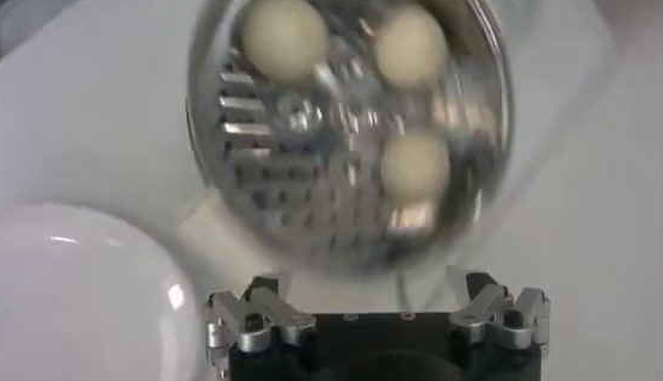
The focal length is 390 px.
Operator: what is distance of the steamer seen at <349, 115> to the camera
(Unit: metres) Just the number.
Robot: 0.39
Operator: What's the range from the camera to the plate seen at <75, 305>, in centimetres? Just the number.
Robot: 45
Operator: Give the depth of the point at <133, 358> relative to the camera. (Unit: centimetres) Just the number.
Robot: 47
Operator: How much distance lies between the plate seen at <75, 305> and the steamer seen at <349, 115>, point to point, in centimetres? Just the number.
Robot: 37
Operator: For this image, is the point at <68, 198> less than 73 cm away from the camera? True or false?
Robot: true
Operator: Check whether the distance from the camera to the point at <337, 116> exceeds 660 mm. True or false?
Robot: false
